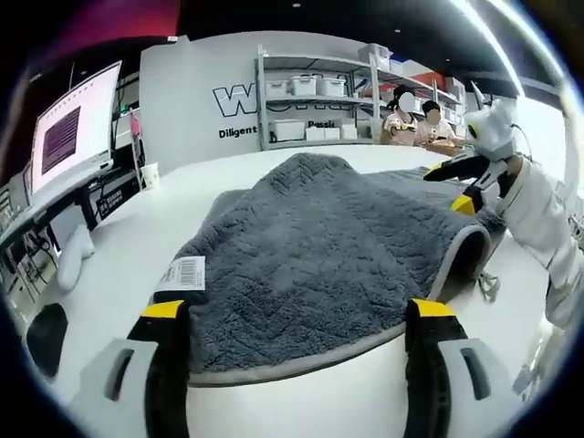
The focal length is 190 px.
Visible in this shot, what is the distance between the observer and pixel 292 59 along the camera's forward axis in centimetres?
177.1

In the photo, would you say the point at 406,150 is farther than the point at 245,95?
No

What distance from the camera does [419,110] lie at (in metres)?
2.38

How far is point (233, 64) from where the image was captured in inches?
76.60

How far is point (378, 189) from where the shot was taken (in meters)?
0.27

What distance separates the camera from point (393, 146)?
1120 mm

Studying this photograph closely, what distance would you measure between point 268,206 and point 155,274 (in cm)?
17.2

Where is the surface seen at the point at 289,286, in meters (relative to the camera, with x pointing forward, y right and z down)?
(0.133, -0.004, 0.049)

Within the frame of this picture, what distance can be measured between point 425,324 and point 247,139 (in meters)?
2.79

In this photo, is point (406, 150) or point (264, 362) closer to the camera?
point (264, 362)

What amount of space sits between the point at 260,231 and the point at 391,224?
0.14 m

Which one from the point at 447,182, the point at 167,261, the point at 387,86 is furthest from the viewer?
the point at 387,86

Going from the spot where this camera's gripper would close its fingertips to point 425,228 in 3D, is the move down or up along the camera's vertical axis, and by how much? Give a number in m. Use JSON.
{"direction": "up", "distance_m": 0.041}

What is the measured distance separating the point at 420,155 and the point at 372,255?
93.6 cm

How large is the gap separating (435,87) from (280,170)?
395.6 centimetres

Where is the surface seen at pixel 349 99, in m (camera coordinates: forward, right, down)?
(2.017, 0.678, -1.490)

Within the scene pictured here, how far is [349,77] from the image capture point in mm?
2431

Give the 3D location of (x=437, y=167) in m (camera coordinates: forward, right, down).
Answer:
(0.270, 0.255, -0.093)

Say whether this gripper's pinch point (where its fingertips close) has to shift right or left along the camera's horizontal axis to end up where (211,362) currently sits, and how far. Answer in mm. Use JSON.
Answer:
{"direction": "left", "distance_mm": 45}

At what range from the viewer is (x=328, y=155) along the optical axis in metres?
0.36

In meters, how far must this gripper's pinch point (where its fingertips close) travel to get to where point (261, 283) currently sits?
0.03

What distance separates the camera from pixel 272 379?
7.7 centimetres

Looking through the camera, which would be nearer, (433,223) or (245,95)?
(433,223)

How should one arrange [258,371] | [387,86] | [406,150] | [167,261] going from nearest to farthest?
[258,371] → [167,261] → [406,150] → [387,86]

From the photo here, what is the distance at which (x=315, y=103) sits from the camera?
2.52 meters

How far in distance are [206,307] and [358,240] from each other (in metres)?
0.15

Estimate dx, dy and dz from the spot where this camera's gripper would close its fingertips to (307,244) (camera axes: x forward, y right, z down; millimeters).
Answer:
(58, 13, -27)
